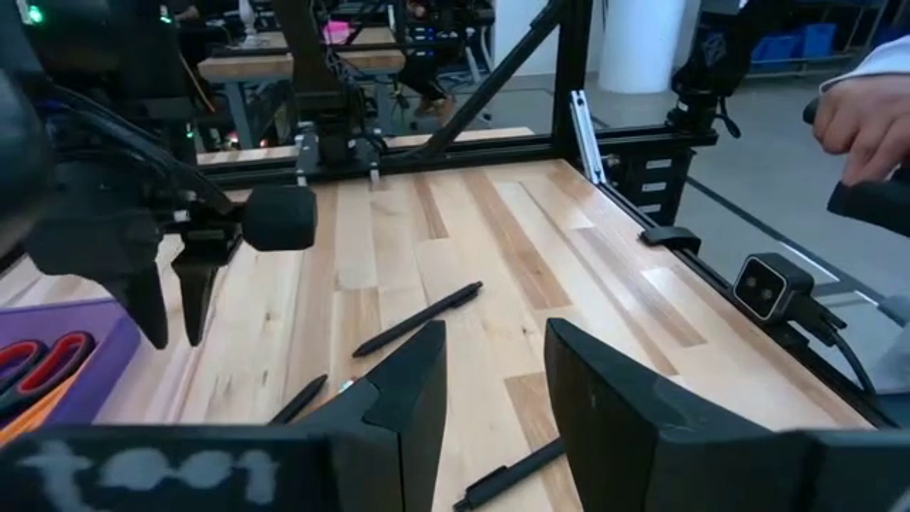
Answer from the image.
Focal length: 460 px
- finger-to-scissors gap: 423 millimeters
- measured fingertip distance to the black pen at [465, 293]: 331 millimeters
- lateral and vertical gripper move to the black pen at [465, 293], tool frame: left 4 millimeters / down 124 millimeters
